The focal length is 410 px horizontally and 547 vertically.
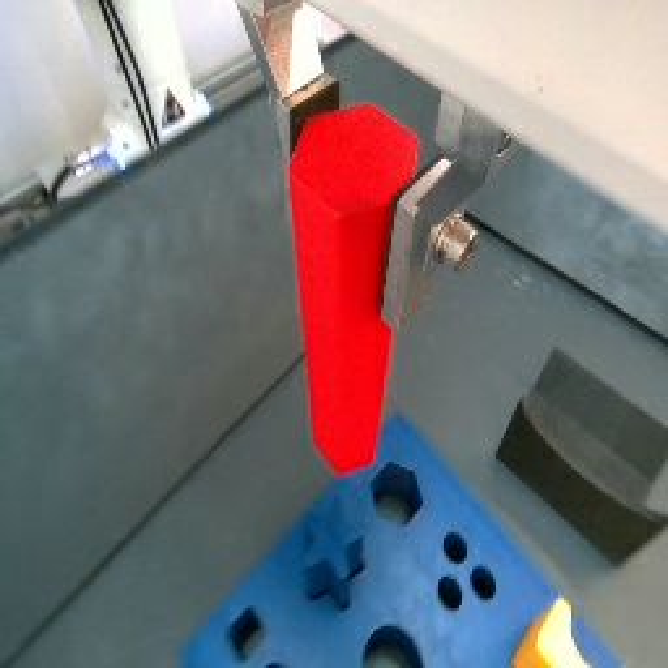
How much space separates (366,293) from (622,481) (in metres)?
0.38

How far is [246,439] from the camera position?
428 millimetres

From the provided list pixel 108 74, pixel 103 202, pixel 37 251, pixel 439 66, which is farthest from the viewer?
pixel 108 74

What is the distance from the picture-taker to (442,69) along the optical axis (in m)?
0.08

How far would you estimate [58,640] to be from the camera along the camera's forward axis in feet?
1.12

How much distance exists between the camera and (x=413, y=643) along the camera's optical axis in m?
0.29

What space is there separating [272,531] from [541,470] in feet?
0.82

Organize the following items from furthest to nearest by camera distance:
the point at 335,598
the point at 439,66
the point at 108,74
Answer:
the point at 108,74 → the point at 335,598 → the point at 439,66

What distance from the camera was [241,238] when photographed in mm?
436

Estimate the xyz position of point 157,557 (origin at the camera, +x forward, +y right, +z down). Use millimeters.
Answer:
(372, -154, 152)

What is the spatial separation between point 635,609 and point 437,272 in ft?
1.07

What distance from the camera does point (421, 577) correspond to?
30.7cm

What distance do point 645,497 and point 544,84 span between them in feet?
1.40

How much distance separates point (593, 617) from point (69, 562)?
1.461 feet

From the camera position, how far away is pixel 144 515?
385mm

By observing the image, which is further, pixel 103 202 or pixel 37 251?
pixel 103 202

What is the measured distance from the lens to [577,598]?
1.119ft

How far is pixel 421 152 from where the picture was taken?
564 millimetres

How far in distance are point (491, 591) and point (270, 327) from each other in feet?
0.92

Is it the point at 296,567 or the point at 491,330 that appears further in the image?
the point at 491,330

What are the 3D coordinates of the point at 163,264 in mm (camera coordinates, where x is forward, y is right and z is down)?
(395, -158, -52)

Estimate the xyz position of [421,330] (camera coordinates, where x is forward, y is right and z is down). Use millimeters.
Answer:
(492, 115, -6)

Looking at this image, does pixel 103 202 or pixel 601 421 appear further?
pixel 601 421
